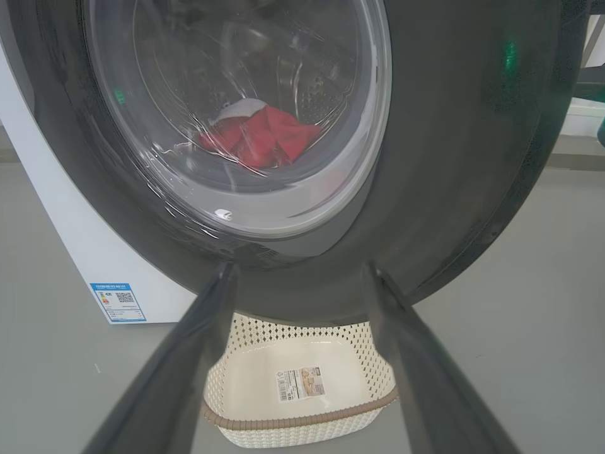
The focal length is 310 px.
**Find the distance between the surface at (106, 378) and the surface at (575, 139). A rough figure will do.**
1738 millimeters

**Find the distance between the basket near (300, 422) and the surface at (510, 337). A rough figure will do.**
485 millimeters

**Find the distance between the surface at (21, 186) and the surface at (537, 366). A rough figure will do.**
1450 millimeters

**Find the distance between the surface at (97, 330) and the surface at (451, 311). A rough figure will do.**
728 millimeters

